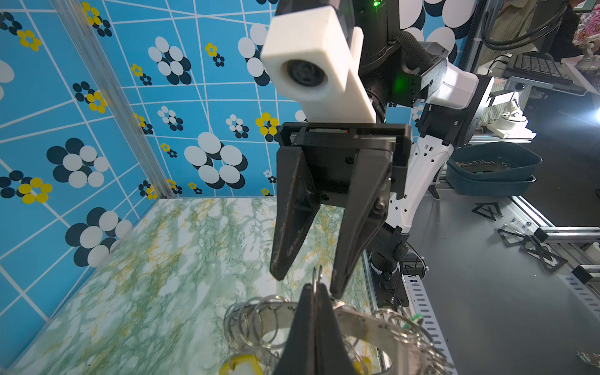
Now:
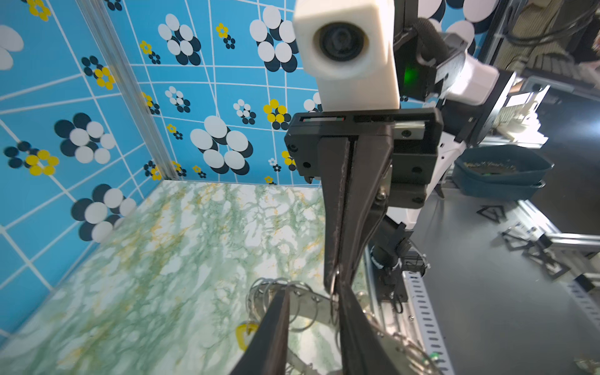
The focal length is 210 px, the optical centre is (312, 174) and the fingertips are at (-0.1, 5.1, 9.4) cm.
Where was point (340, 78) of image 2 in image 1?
[310, 100]
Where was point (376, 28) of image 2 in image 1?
[328, 66]
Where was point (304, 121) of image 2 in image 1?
[291, 135]
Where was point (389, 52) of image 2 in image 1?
[351, 79]
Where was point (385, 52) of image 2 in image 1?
[342, 81]
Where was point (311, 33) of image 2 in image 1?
[277, 66]
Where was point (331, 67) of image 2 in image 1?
[301, 91]
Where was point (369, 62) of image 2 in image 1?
[330, 89]
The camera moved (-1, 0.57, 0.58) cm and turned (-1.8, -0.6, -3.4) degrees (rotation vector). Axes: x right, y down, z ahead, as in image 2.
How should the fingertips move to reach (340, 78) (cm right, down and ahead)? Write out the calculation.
Match in image 1: (310, 100)
Lens distortion: small
Corrected for the turn = (310, 100) rotated by (1.8, 0.6, 3.4) degrees = (317, 93)
Disparity in x = 317 − 340 = -23 px
Pixels from centre = 317 − 312 = 5 px
Depth = (focal length × move right − pixels from centre × move ahead) / disparity = (210 × (-1) − 5 × 0.58) / (-23) = (-210 − 2.9) / (-23) = -212.9 / (-23) = 9.3 cm
Right of the camera ≈ 1.2 cm
Down from the camera ≈ -4.0 cm
Offset = (right, down, depth) − fingertips = (1.2, -4.0, 9.3) − (-0.1, 5.1, 9.4) = (1.3, -9.1, -0.1) cm
Between the fingers? no
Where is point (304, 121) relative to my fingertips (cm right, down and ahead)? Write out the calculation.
Match in image 1: (291, 135)
Lens distortion: small
Corrected for the turn = (291, 135) rotated by (1.8, 0.6, 3.4) degrees = (296, 127)
Disparity in x = 296 − 304 = -8 px, too small to triangulate
Estimated depth ≈ 14.7 cm
Right of the camera ≈ -0.6 cm
Down from the camera ≈ -3.5 cm
Offset = (right, down, depth) − fingertips = (-0.6, -3.5, 14.7) − (-0.1, 5.1, 9.4) = (-0.5, -8.6, 5.3) cm
Between the fingers? no
